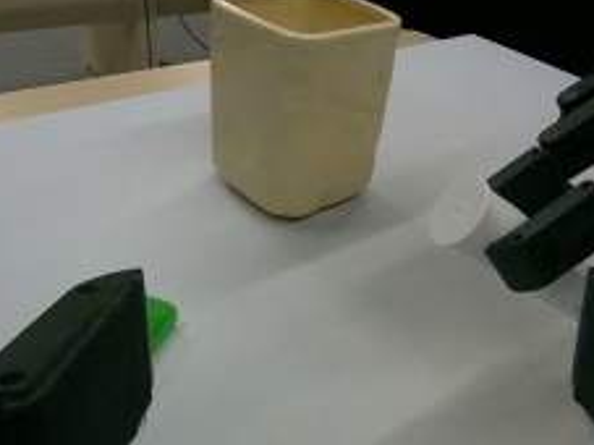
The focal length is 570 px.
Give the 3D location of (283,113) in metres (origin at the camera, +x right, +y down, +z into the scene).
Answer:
(-0.006, -0.055, 0.297)

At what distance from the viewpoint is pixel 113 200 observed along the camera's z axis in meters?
0.347

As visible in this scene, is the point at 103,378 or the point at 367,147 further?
the point at 367,147

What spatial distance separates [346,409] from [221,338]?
0.068 m

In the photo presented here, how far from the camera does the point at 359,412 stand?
0.236 meters

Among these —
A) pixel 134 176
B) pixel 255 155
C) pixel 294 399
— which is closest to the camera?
pixel 294 399

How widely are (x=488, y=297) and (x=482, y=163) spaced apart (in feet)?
0.510

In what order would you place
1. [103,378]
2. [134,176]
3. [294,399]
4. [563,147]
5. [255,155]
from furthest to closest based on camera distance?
[134,176]
[255,155]
[294,399]
[563,147]
[103,378]

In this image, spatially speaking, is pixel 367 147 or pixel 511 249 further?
pixel 367 147

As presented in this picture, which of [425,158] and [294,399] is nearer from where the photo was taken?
[294,399]

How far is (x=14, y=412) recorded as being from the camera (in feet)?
0.199

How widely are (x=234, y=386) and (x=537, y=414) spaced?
13.4 centimetres

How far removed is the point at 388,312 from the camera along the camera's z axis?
0.944ft

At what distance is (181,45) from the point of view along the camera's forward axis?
6.721ft

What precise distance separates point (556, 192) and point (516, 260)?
0.049 m

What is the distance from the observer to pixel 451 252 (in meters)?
0.334

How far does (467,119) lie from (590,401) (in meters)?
0.427

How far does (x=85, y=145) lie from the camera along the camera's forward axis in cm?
39.7

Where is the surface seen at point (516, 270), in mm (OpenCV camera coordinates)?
(74, 16, 187)

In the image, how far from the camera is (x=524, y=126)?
490 millimetres

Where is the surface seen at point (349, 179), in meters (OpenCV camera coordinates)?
(0.032, -0.026, 0.344)

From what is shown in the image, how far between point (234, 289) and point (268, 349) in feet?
0.144

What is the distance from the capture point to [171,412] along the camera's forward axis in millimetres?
230
